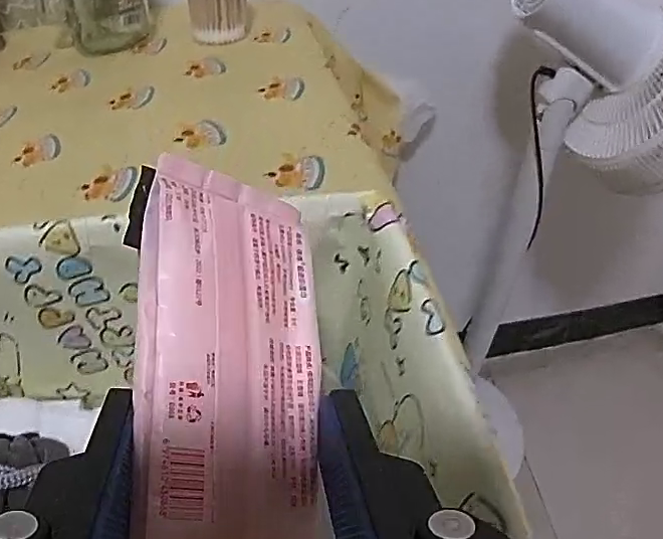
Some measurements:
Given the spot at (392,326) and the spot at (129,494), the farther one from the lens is the spot at (392,326).
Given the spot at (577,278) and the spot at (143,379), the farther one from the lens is the spot at (577,278).
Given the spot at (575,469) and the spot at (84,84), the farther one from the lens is the spot at (575,469).
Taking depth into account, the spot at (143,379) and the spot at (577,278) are 109.8 centimeters apart.
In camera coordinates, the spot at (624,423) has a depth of 110.9 centimeters.
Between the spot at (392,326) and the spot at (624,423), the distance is 113.5 centimeters.
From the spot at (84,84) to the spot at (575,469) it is 101.4 centimeters.
